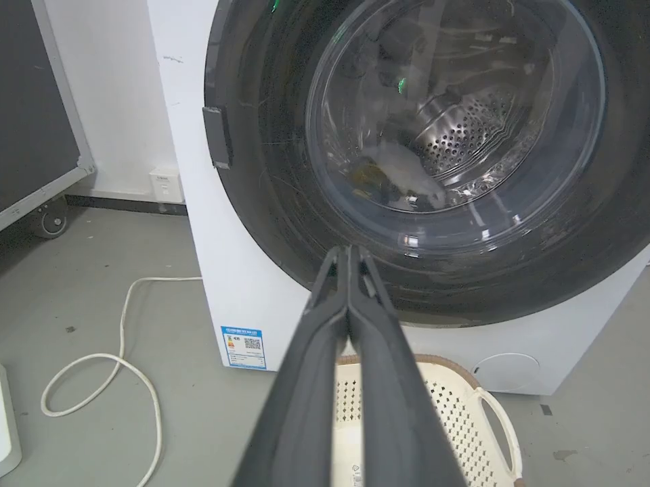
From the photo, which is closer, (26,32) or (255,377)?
(255,377)

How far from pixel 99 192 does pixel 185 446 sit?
0.939 metres

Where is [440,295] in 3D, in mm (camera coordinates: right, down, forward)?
(146, 67, 410)

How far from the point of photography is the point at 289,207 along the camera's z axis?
0.388 m

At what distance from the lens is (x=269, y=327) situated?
0.549 metres

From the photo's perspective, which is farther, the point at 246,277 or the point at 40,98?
the point at 40,98

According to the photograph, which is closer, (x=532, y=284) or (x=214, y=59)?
(x=214, y=59)

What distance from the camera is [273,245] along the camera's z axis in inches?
16.24

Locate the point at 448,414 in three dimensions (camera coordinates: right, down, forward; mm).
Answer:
(193, 269, 503)

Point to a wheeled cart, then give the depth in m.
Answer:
(50, 219), 1.008 m

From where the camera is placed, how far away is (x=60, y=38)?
88.5cm

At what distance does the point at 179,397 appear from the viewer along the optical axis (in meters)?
0.614

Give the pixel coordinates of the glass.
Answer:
(463,136)

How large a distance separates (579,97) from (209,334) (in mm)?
744

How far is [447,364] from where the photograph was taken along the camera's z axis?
19.35 inches

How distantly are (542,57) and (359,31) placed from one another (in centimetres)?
18.5

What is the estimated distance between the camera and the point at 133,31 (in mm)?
855

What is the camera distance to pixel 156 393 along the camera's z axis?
0.620m

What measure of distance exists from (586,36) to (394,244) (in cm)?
28.7
